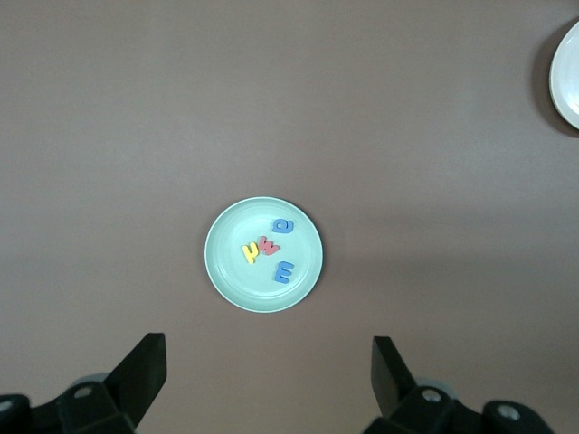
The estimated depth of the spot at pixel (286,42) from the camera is 57.7 cm.
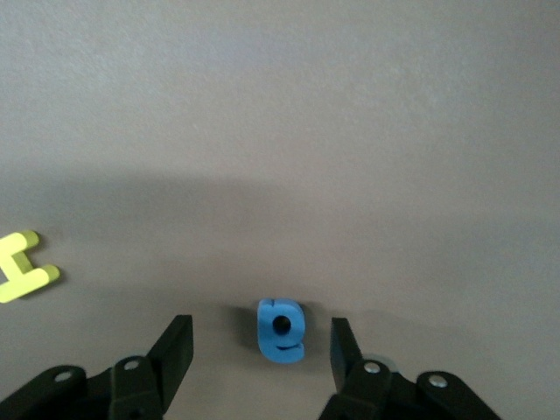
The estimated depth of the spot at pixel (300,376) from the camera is 18.3 cm.
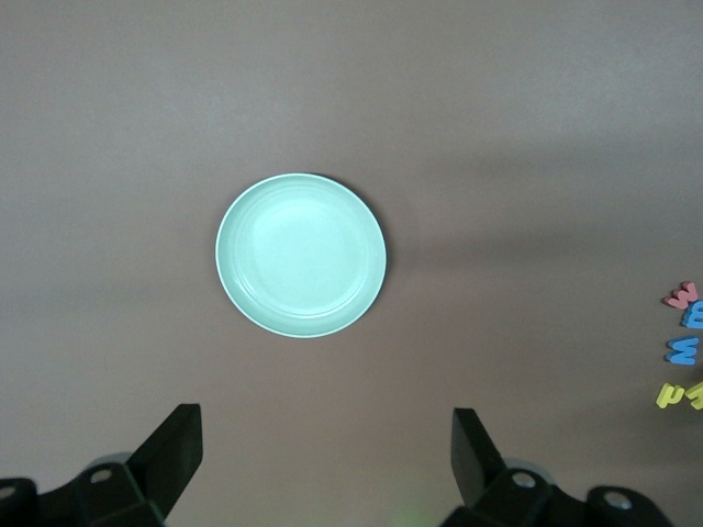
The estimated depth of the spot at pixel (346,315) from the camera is 52.4 cm.
